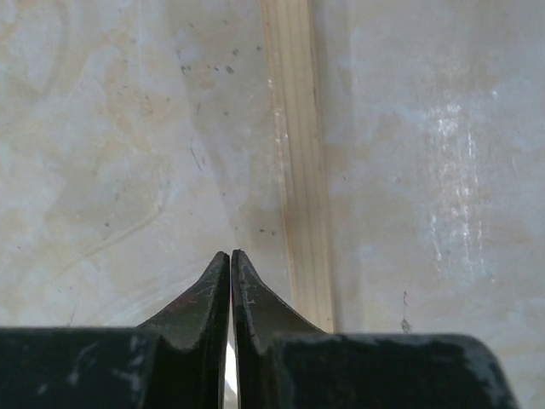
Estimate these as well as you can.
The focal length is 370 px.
Q1. Identify whichever of the spot at 210,289 and the spot at 37,173 lies farther from the camera.
A1. the spot at 37,173

Q2. Where along the depth axis is the spot at 386,20, counting from the camera in meters?
A2. 0.142 m

Q3. What depth would a depth sensor at the camera report for the spot at 445,43 in meters?
A3. 0.141 m

